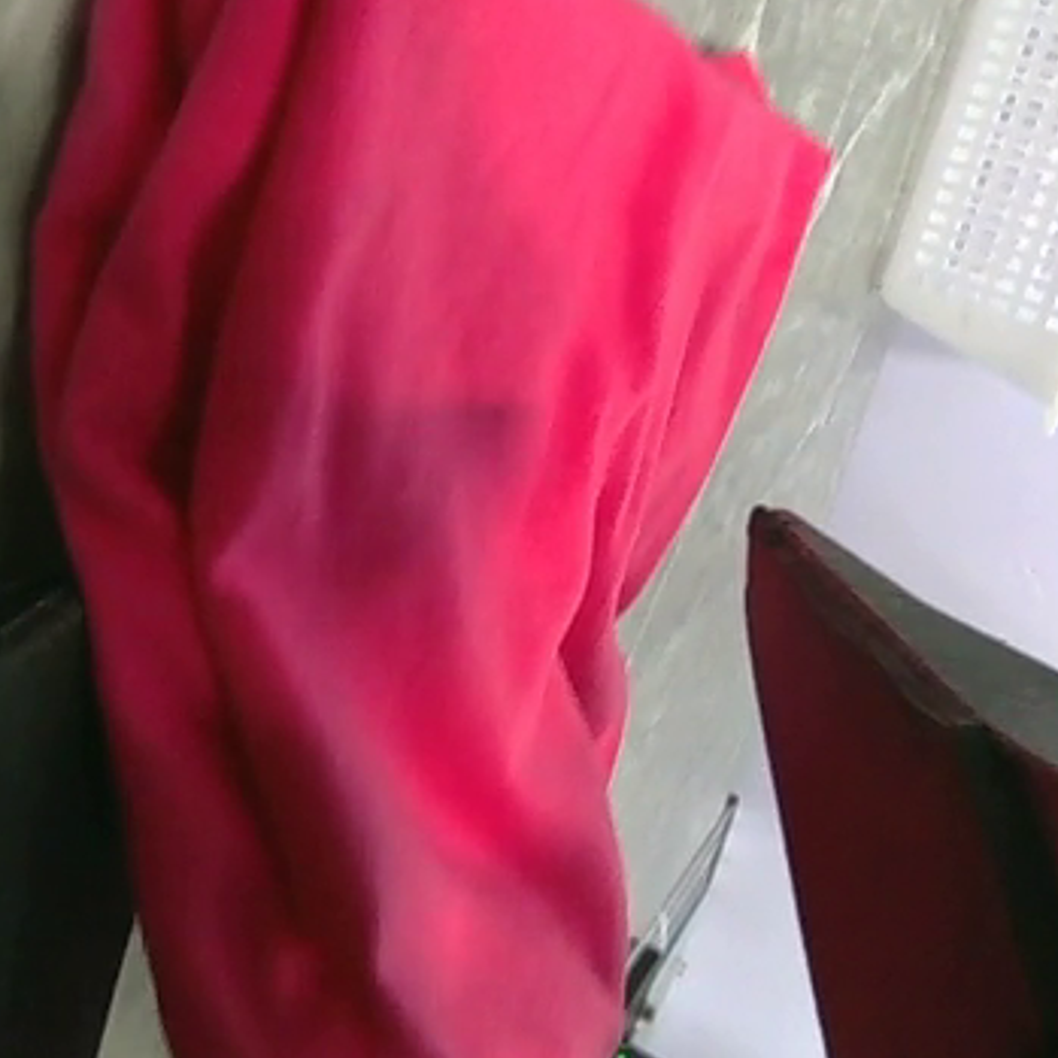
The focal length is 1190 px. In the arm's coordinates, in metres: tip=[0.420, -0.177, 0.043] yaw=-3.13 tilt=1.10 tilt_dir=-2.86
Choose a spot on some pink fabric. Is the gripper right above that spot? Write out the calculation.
Pink fabric: pixel (416, 241)
Going straight down, the gripper lands at: (424, 510)
Error right in the picture ≈ 0.010 m
Error up in the picture ≈ 0.033 m
Picture right, in the arm's axes = (cos(yaw), sin(yaw)) = (cos(-3.13), sin(-3.13)) = (-1.000, -0.012)
Picture up, in the arm's axes = (-sin(yaw), cos(yaw)) = (0.012, -1.000)
Move = error right × picture right + error up × picture up = 0.010 × (-1.000, -0.012) + 0.033 × (0.012, -1.000) = (-0.010, -0.033) m
New position = tip + move = (0.420, -0.177) + (-0.010, -0.033) = (0.410, -0.210) m
Length of the move = √((-0.010)² + (-0.033)²) = 0.034 m
Lined up (within 0.02 m)? 0.034 ≥ 0.02, so no
